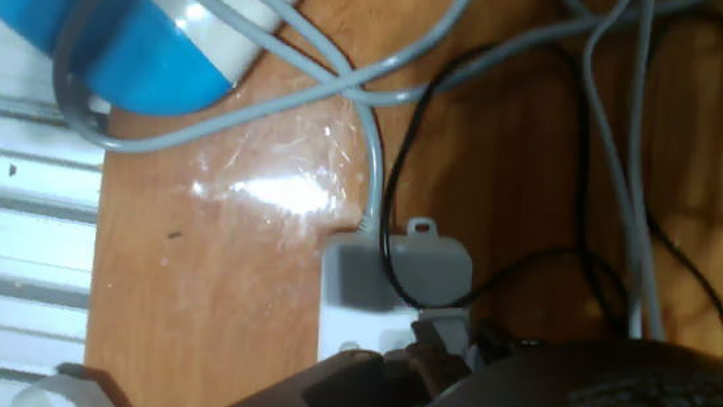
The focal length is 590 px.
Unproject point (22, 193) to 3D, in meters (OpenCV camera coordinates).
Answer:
(-0.169, -0.005, 0.294)

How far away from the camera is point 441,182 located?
292 mm

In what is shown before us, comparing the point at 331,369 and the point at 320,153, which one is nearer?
the point at 331,369

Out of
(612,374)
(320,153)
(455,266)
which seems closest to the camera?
(612,374)

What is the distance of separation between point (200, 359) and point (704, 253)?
0.847 feet

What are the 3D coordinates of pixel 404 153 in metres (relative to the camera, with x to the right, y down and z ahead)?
(0.021, -0.024, 0.287)

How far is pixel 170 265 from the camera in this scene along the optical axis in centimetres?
29.4

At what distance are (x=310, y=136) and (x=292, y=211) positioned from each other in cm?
3.8

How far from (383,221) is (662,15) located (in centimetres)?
16.6

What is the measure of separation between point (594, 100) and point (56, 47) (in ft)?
0.816

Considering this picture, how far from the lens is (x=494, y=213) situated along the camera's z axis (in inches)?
11.59

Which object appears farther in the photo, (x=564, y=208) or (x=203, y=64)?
(x=564, y=208)

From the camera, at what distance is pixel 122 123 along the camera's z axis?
28.6 centimetres

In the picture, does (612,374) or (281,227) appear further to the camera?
(281,227)

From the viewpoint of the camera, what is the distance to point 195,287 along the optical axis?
29.5cm

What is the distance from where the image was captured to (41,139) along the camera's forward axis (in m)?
0.290

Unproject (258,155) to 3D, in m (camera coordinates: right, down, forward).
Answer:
(-0.051, -0.024, 0.289)

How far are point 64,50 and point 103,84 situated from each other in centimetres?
2.1

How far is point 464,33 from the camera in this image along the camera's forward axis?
0.933 feet

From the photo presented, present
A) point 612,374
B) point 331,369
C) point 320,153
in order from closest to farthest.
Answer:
point 612,374 → point 331,369 → point 320,153

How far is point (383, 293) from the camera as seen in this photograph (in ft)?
0.879

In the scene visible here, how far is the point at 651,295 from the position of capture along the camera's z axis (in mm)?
284

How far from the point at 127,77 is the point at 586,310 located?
0.248 meters
